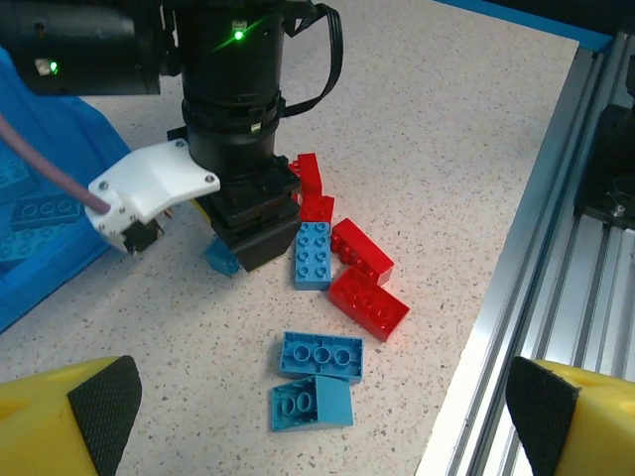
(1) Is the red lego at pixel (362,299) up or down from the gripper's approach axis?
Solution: Down
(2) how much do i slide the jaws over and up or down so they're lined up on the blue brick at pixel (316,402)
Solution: Left by 5 mm; down by 157 mm
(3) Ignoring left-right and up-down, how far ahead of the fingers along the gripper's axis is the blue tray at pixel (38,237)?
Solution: 246 mm
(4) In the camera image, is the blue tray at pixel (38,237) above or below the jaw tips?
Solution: Above
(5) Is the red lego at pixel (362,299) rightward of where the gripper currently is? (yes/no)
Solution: Yes
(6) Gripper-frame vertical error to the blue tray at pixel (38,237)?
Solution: Down by 90 mm
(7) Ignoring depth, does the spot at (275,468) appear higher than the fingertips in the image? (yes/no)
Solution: No
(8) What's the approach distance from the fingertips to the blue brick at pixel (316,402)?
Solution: 124 mm
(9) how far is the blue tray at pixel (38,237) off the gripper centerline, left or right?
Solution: Left by 267 mm
